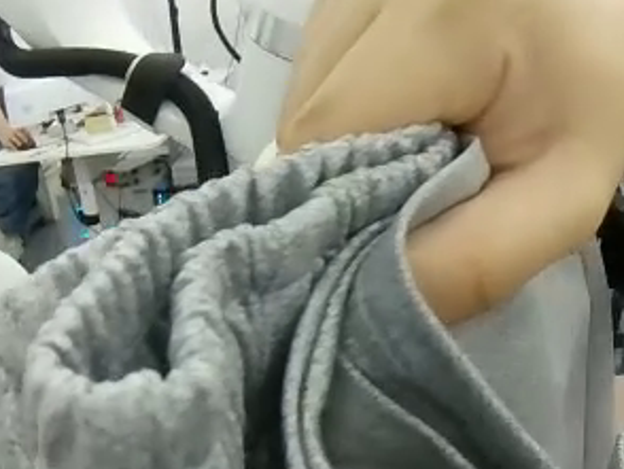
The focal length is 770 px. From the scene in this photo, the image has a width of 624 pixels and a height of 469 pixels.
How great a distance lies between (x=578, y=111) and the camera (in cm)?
16.6

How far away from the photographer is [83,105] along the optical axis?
2.394m

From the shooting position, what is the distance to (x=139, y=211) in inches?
114.78

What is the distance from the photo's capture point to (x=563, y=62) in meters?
0.164
